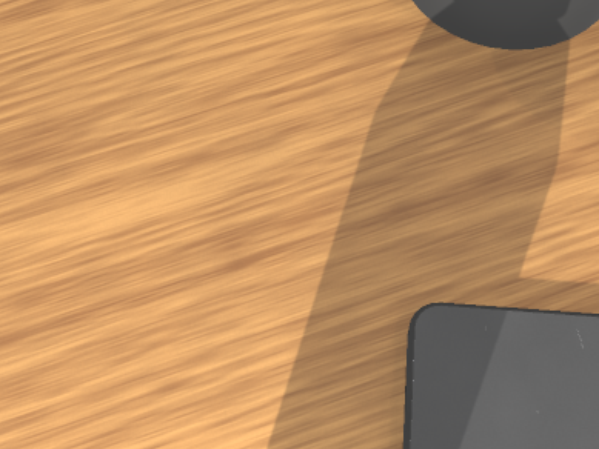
Estimate how far the spot at 444,3 lies from the spot at 447,406 in the physical scene. Reply in plain English.
Answer:
About 153 mm, straight-line.
Estimate how far the spot at 496,426 lies from the spot at 364,28 in the physical scene. Reply in plain English.
Answer:
About 163 mm, straight-line.
Estimate how far the spot at 17,380 lies from the spot at 99,294 in the physical scene. Reply in plain English.
Answer:
About 41 mm, straight-line.
Does the spot at 484,329 fall at a range of less than 300 mm from the camera?
Answer:
no
What's the camera depth reading for the spot at 17,380? Reply in plain English.
Answer:
About 475 mm from the camera.
Which object has the greater depth, the spot at 364,28 or the spot at 447,406? Reply in plain English.
Answer:
The spot at 364,28 is the more distant one.
